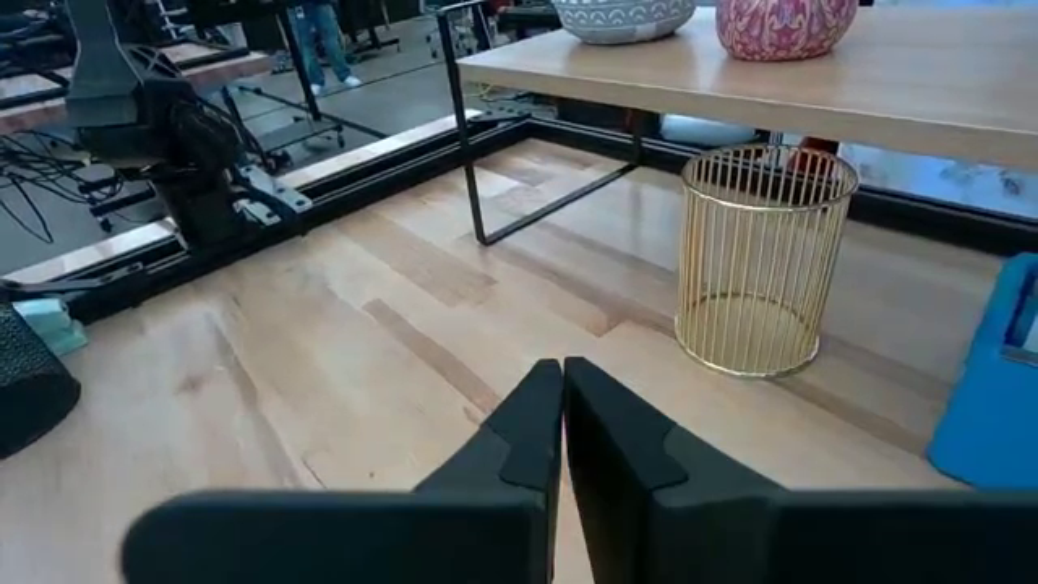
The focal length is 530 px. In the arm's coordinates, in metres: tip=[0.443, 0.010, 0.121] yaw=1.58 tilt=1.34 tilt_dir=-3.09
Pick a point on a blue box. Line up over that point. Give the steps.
Blue box: at (998, 382)
Where the gripper would land: below the image
Offset right in the image ≈ 0.158 m
Offset up in the image ≈ 0.064 m
Image right, in the arm's axes = (cos(yaw), sin(yaw)) = (cos(1.58), sin(1.58)) = (-0.009, 1.000)
Image up, in the arm's axes = (-sin(yaw), cos(yaw)) = (-1.000, -0.009)
Move = offset right × image right + offset up × image up = 0.158 × (-0.009, 1.000) + 0.064 × (-1.000, -0.009) = (-0.065, 0.157) m
Target = tip + move = (0.443, 0.010) + (-0.065, 0.157) = (0.378, 0.167) m
Length of the move = √((-0.065)² + 0.157²) = 0.170 m
Lined up already (within 0.02 m)? 0.170 ≥ 0.02, so no
